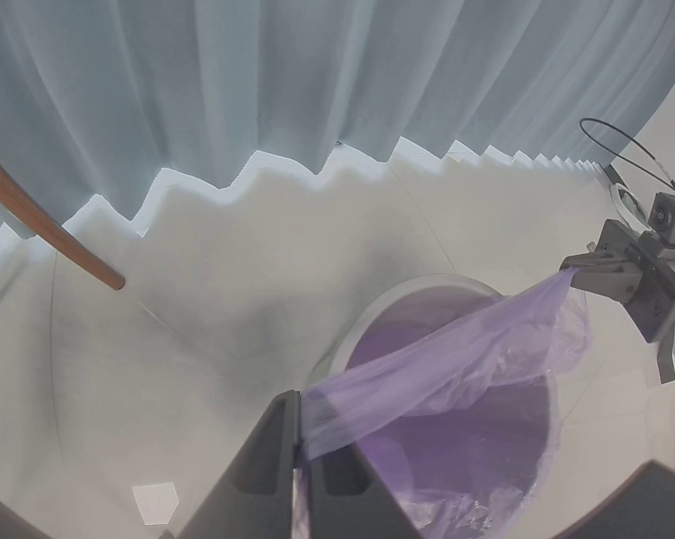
[request] Can you tell me whether the surface at (x=490, y=276) or the surface at (x=156, y=454) is closer to the camera? Format: JSON
[reply] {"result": "surface at (x=156, y=454)"}
[request] Of the surface at (x=228, y=218) and the surface at (x=218, y=438), which sits deeper in the scene? Format: JSON
[reply] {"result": "surface at (x=228, y=218)"}
[request] What distance separates the surface at (x=122, y=234) from the camera (meters)? Format: JSON
[reply] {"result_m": 0.373}
[request] What's the depth of the surface at (x=260, y=380) in this frame (meters)? Format: JSON
[reply] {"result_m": 0.348}
[request] Compute the depth of the surface at (x=353, y=288) in camera coordinates. In meters, please. Format: JSON
[reply] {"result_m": 0.456}
